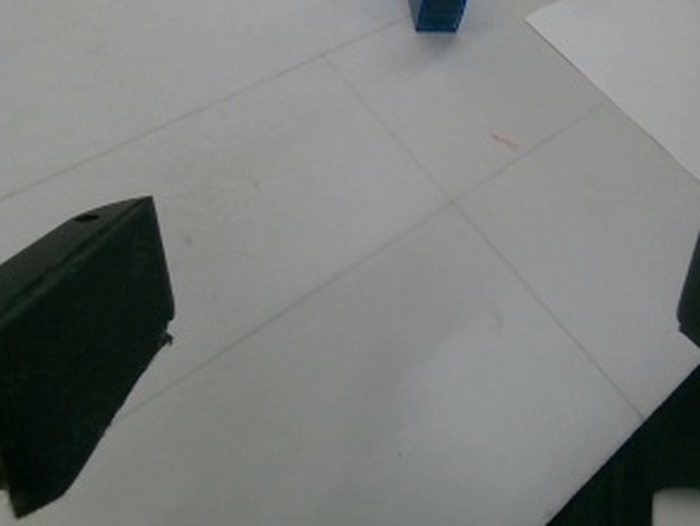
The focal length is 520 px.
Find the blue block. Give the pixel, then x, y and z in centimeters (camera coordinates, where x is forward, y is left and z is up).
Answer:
[438,3], at (23.6, -4.1, 11.9)

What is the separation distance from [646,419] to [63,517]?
19.1 cm

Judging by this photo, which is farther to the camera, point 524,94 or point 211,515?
point 524,94

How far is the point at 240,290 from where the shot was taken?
0.185 meters

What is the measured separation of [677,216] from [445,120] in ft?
0.358

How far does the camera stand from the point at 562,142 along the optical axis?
8.89 inches

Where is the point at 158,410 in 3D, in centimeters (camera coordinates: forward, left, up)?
(16.6, 5.9, -4.6)

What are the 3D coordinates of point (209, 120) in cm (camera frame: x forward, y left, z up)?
(21.4, 5.6, 5.7)

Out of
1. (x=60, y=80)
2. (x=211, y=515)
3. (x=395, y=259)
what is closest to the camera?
(x=211, y=515)

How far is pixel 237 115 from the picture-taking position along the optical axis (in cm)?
21.7

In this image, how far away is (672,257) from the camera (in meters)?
0.206

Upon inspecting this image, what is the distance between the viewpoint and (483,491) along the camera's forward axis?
16.3 centimetres

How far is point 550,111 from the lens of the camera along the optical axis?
23.3cm

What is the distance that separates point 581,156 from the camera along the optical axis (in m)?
0.223

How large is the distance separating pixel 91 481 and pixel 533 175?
19.4 cm

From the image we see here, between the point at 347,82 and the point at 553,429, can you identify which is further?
the point at 347,82

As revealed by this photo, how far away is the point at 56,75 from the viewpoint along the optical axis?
21.7cm

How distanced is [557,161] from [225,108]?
14.3 centimetres

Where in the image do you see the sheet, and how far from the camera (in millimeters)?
(689, 80), 249 millimeters
